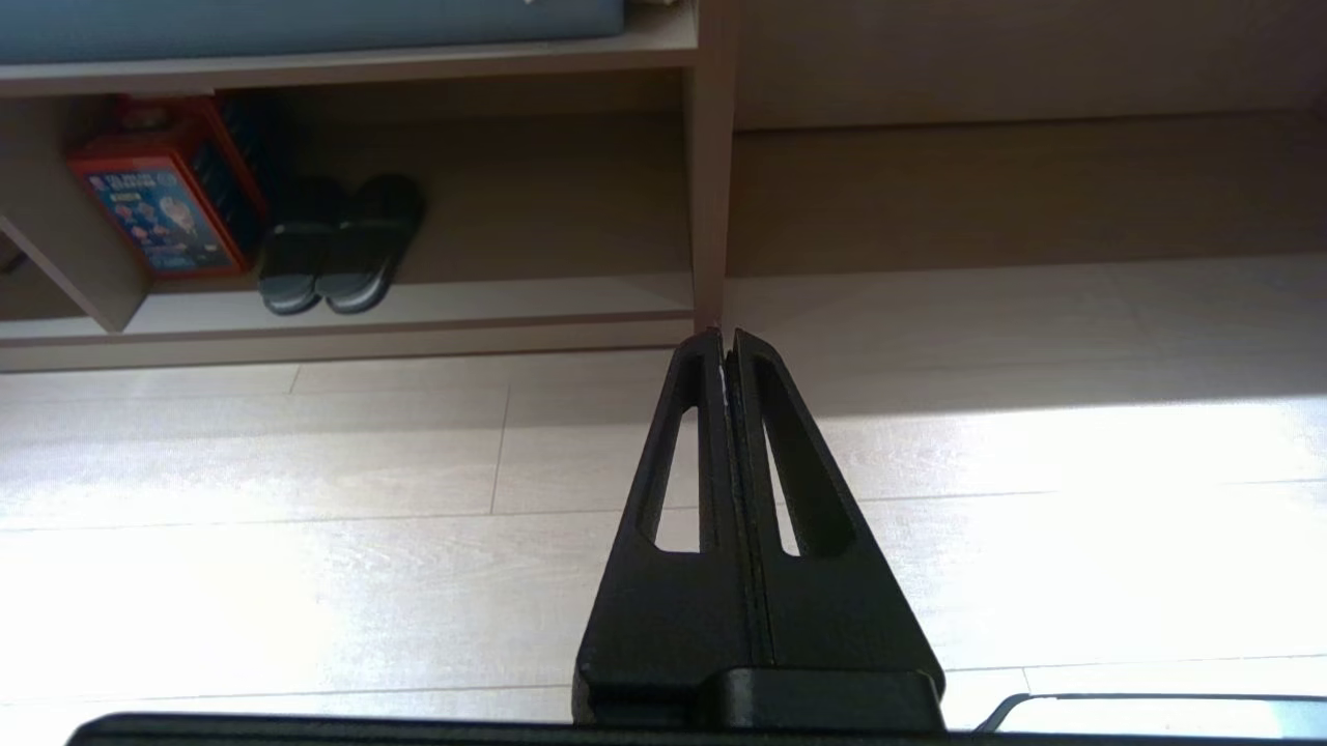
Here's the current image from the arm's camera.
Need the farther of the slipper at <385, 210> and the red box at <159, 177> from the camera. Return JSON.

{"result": "slipper"}

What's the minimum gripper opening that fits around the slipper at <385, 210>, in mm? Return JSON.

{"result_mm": 101}

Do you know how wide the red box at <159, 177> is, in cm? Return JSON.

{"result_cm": 16.9}

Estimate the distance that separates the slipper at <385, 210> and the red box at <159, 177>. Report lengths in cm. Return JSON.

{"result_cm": 27.3}

